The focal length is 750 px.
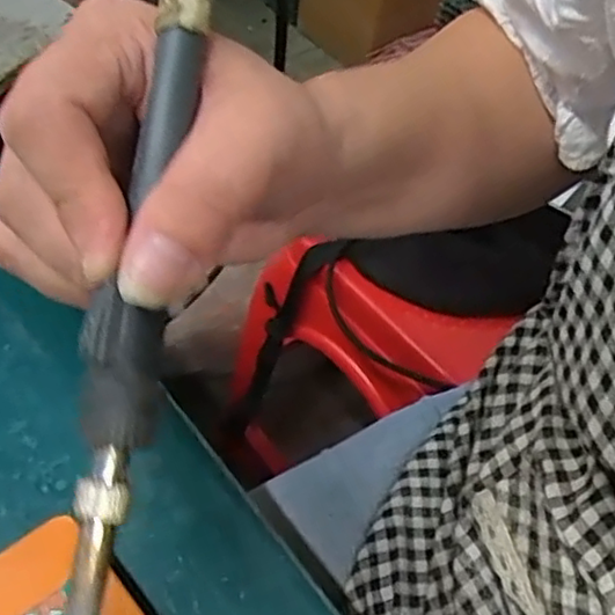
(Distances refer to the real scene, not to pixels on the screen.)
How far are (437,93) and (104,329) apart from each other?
0.185 meters

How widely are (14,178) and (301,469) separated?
0.276 meters

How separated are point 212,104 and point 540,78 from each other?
0.194 m

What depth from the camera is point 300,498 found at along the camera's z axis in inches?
14.81

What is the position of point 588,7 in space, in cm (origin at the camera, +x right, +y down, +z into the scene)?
(9.7, -10.3, 26.0)

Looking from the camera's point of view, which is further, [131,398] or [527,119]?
[527,119]

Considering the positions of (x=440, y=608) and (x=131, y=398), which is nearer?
(x=131, y=398)

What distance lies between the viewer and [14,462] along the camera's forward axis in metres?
0.231

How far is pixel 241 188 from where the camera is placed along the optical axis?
0.559 feet

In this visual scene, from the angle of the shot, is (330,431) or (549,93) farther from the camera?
(330,431)

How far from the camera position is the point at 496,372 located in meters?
0.383

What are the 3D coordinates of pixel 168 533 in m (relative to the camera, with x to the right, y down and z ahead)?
(-0.041, 0.066, 0.220)

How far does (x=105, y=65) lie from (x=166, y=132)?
2.3 centimetres

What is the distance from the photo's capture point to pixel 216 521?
0.225 meters

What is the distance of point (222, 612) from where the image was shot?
210mm

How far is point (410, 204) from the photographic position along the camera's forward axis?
303 mm

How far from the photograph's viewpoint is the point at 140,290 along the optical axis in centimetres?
16.3

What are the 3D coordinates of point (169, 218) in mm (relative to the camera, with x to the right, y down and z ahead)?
(-31, -20, 166)

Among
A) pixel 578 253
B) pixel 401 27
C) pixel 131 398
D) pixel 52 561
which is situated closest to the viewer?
pixel 131 398

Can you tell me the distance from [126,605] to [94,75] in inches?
5.25

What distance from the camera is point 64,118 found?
16.7 cm

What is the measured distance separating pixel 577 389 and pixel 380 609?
142 mm

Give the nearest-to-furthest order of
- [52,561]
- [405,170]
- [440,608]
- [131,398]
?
[131,398] → [52,561] → [405,170] → [440,608]
